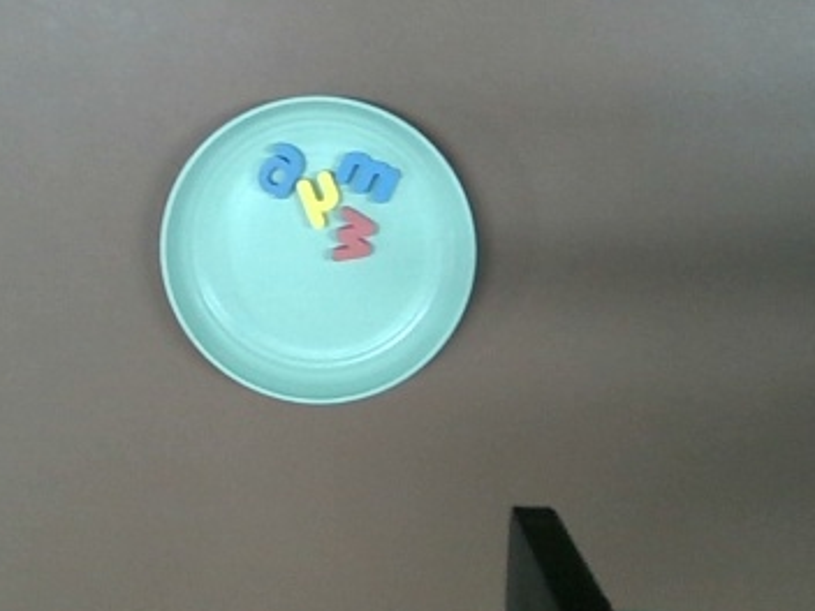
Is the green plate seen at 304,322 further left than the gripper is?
No.

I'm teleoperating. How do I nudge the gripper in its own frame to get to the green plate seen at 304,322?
Right by 0.4 inches, down by 1.9 inches and forward by 16.9 inches.

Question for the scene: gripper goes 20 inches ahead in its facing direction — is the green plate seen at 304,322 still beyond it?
No.

